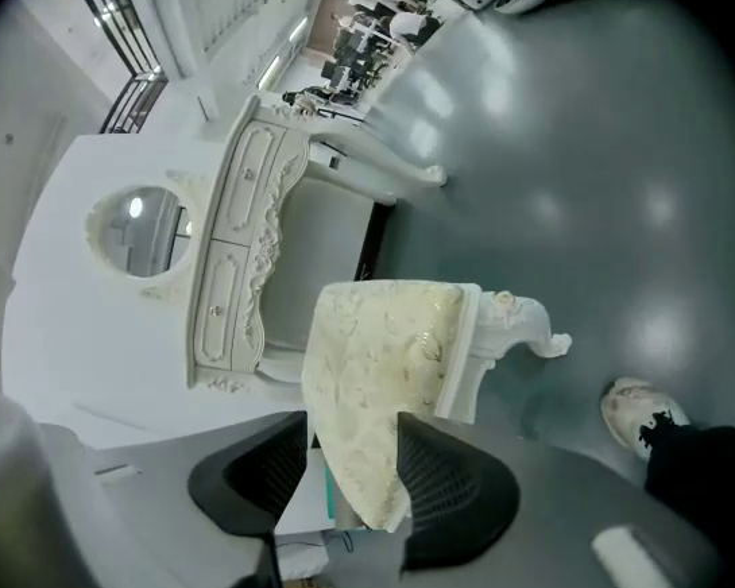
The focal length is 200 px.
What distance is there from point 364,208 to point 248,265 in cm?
74.8

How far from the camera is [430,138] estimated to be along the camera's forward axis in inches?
35.20

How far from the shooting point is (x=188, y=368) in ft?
1.529

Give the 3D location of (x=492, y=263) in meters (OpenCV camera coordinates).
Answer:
(0.372, -0.094, 0.561)

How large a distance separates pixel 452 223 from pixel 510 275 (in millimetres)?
307

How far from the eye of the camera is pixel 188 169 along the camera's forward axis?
672 millimetres

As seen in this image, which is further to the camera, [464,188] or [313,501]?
[313,501]

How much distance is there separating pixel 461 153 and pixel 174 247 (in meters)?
1.315

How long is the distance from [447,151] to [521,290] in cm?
68.8

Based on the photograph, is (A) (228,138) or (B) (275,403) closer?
(A) (228,138)

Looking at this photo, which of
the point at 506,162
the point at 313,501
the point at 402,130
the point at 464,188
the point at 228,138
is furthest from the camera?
the point at 402,130

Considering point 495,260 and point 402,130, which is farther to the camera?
point 402,130

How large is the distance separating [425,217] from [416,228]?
6.7cm

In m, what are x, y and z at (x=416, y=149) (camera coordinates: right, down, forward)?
(0.270, -0.788, 0.989)

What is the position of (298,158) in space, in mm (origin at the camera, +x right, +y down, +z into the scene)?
(-195, -405, 530)

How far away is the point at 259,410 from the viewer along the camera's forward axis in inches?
38.20

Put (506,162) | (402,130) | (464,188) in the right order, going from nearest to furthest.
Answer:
(506,162) → (464,188) → (402,130)

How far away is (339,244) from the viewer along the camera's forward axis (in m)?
1.057

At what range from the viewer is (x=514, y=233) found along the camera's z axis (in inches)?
20.14

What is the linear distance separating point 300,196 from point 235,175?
1.572ft

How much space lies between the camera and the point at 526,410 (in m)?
0.394

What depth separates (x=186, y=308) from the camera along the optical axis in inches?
17.79

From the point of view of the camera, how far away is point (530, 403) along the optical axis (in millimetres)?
392
